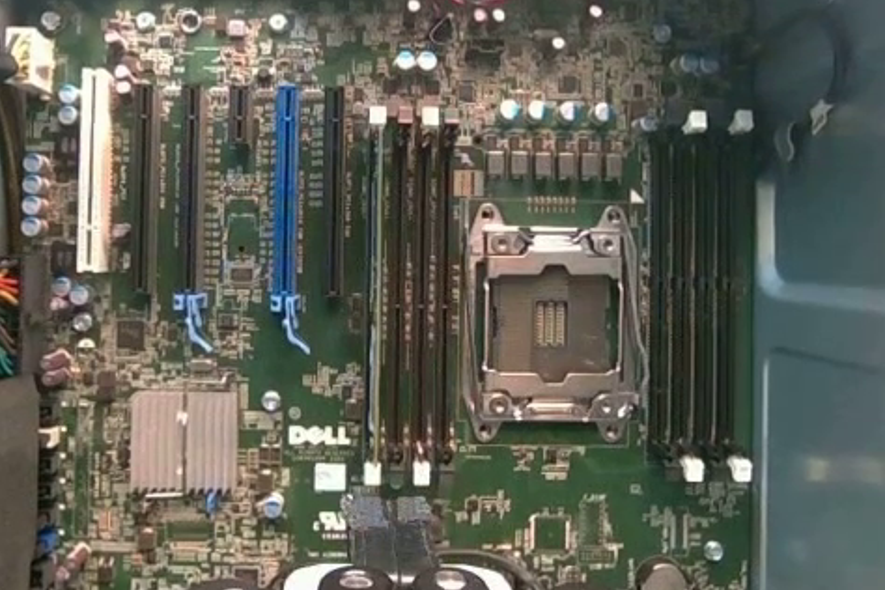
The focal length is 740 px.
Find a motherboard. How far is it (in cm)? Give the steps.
Location: (365, 238)
Edges: (53, 288), (747, 286)
Size in pixels = √((747 − 53)² + (288 − 286)²) = 694 px
Actual size ≈ 30.3 cm
Distance from the camera = focal length × actual size / size in pixels = 740 × 30.3 / 694 = 32.3 cm
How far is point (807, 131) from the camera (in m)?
0.293
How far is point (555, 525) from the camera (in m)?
0.321
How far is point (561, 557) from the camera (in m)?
0.321
